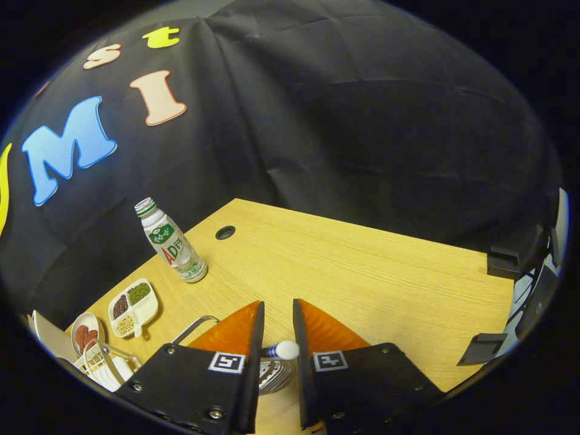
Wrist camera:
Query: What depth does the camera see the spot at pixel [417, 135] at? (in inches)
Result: ~18.1 inches
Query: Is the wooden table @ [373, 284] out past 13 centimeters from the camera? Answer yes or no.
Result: yes
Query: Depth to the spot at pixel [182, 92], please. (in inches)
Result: ~21.1 inches
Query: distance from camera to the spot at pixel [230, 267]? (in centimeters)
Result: ~37.9 centimeters
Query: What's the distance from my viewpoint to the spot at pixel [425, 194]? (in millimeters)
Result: ~559 millimeters
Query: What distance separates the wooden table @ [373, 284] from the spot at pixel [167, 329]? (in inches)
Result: ~14.2 inches
